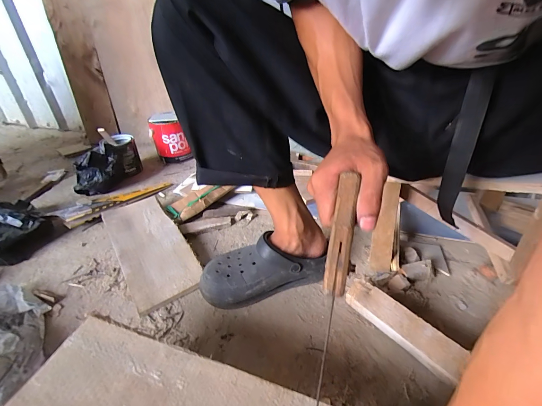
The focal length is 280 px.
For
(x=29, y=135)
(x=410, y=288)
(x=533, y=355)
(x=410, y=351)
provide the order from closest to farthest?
(x=533, y=355)
(x=410, y=351)
(x=410, y=288)
(x=29, y=135)

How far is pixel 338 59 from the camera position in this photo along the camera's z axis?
0.347m

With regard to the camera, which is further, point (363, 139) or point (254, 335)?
point (254, 335)

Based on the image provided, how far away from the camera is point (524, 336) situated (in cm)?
15.4

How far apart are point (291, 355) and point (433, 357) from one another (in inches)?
8.18

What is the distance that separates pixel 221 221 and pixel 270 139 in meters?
0.350

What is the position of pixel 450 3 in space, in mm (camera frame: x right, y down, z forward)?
(126, -141, 196)

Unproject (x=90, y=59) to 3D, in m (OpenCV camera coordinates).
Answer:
(-0.774, -0.613, 1.188)

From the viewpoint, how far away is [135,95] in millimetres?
1175

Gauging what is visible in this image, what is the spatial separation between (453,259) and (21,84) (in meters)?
2.293

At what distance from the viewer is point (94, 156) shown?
2.878 feet

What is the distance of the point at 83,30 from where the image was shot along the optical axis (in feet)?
3.657

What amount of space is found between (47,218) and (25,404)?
536mm

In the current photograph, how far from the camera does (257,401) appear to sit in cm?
31.8

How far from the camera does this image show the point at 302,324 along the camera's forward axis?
49.4cm

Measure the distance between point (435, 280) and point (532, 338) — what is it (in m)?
0.447

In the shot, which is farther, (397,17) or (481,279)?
(481,279)

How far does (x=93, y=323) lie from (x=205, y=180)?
0.265m

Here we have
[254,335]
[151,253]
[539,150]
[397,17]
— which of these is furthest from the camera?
[151,253]

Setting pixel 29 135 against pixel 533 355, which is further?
pixel 29 135

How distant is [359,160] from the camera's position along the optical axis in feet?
0.880

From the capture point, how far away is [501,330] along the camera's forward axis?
16.9 cm

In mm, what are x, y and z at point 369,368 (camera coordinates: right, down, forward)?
(152, 255, 428)
